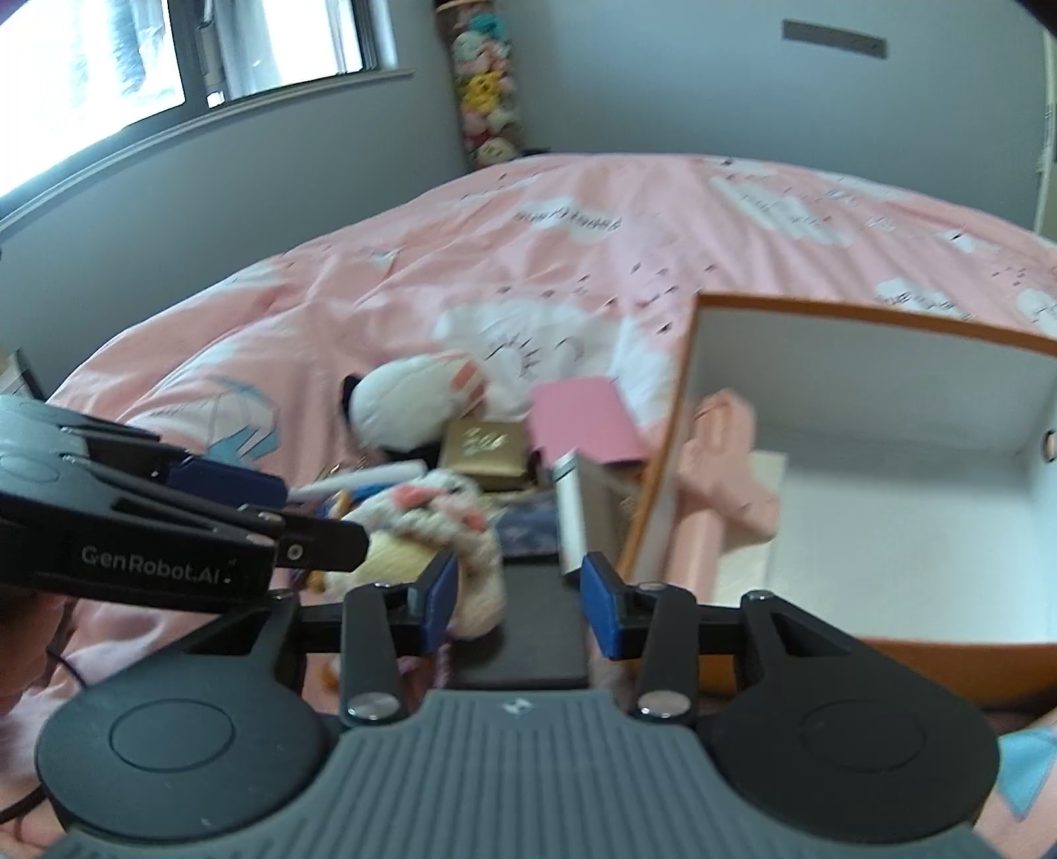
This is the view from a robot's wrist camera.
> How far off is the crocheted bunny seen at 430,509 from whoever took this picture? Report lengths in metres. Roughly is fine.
0.21 m
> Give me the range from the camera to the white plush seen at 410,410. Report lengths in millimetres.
363 mm
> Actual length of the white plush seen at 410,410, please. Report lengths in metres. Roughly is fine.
0.12 m
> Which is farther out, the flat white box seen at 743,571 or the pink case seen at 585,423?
the pink case
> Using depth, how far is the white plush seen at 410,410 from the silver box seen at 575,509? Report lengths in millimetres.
151 mm
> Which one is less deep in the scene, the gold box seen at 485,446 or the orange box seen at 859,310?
the orange box
